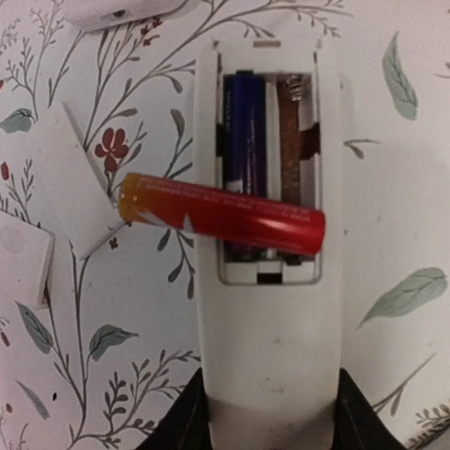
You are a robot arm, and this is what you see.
Measure how far the red-orange battery located at 221,215 and the purple-blue battery located at 245,93 are from each other. [meters] Digits only. 0.031
Give me the longest visible dimension of the red-orange battery located at 221,215. [meters] Digits only. 0.043
What distance is the red-orange battery located at 221,215 from the camera at in meters? Digits only. 0.063
